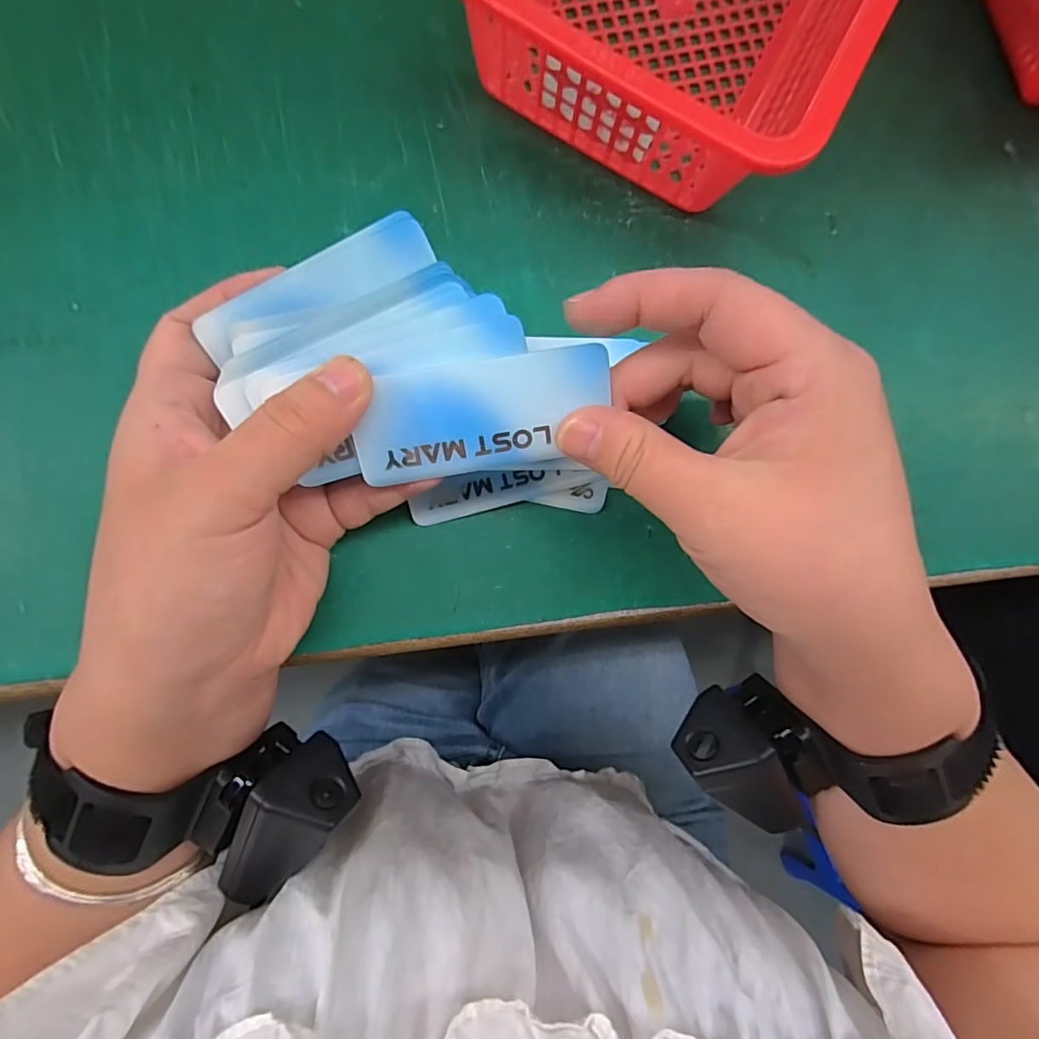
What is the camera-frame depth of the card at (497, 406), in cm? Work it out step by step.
Edges: (351, 437), (610, 395)
Real size across the line of sight ≈ 8.3 cm
Size in pixels = √((610 - 351)² + (437 - 395)²) = 262 px
Focal length ≈ 560 px
Distance = focal length × real size / size in pixels = 560 × 8.3 / 262 = 17.7 cm
